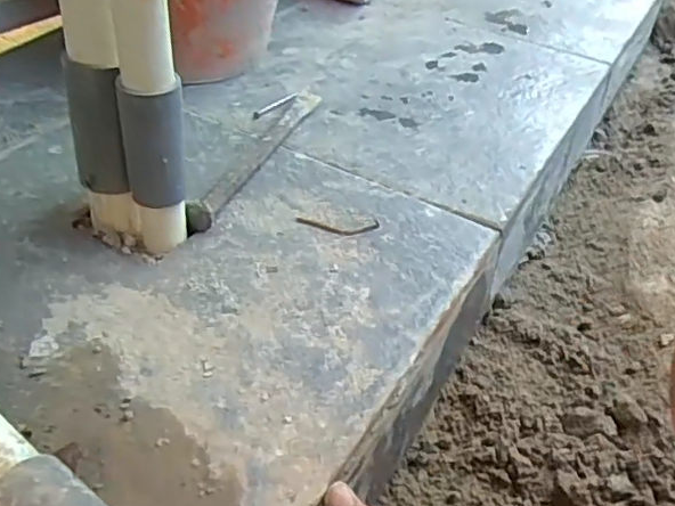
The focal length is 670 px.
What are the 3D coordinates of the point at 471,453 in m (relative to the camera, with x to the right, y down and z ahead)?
(0.099, 0.148, 0.502)

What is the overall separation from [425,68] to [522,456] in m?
0.454

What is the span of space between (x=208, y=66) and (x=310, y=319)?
366 mm

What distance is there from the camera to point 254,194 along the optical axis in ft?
1.824

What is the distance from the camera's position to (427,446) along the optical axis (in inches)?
20.28

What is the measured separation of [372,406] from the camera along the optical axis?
1.309 ft

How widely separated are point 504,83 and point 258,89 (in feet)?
0.914

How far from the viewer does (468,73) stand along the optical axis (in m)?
0.767

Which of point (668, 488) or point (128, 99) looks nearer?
point (128, 99)

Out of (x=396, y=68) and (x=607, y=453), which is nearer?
(x=607, y=453)

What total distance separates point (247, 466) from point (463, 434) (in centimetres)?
21.9

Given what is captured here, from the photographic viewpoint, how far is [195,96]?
2.254ft

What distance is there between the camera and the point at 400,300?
1.543 feet

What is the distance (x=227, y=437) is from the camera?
377mm

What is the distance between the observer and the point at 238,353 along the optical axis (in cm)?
42.4

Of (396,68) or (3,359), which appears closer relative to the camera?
(3,359)

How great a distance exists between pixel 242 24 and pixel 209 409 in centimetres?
44.5

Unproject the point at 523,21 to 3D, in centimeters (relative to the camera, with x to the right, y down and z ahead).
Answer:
(25.8, -32.1, 91.6)

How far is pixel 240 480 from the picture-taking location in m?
0.357

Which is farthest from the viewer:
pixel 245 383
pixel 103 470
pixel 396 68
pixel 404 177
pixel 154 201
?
pixel 396 68

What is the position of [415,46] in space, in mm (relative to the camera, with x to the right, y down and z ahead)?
(97, -257, 823)

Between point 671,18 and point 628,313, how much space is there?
0.789 meters

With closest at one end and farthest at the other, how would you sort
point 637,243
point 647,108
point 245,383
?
1. point 245,383
2. point 637,243
3. point 647,108
